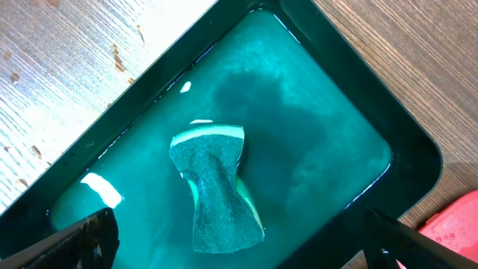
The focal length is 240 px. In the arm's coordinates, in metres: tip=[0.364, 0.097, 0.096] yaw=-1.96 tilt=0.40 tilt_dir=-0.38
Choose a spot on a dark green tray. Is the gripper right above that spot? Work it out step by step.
Dark green tray: at (408, 179)
Spot straight below the gripper: (238, 176)
Offset right in the picture ≈ 0.128 m
Offset up in the picture ≈ -0.003 m
Picture right, in the arm's axes = (cos(yaw), sin(yaw)) = (cos(-1.96), sin(-1.96)) = (-0.379, -0.925)
Picture up, in the arm's axes = (-sin(yaw), cos(yaw)) = (0.925, -0.379)
Move = offset right × picture right + offset up × picture up = 0.128 × (-0.379, -0.925) + (-0.003) × (0.925, -0.379) = (-0.051, -0.117) m
Goal = tip + move = (0.364, 0.097) + (-0.051, -0.117) = (0.313, -0.020) m
Distance to move = √((-0.051)² + (-0.117)²) = 0.128 m
Lined up (within 0.02 m)? 0.128 ≥ 0.02, so no
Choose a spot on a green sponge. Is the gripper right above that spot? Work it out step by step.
Green sponge: at (206, 146)
Spot straight below the gripper: (238, 176)
Offset right in the picture ≈ -0.022 m
Offset up in the picture ≈ 0.021 m
Picture right, in the arm's axes = (cos(yaw), sin(yaw)) = (cos(-1.96), sin(-1.96)) = (-0.379, -0.925)
Picture up, in the arm's axes = (-sin(yaw), cos(yaw)) = (0.925, -0.379)
Move = offset right × picture right + offset up × picture up = -0.022 × (-0.379, -0.925) + 0.021 × (0.925, -0.379) = (0.028, 0.012) m
Goal = tip + move = (0.364, 0.097) + (0.028, 0.012) = (0.392, 0.109) m
Distance to move = √(0.028² + 0.012²) = 0.030 m
Lined up (within 0.02 m)? 0.030 ≥ 0.02, so no
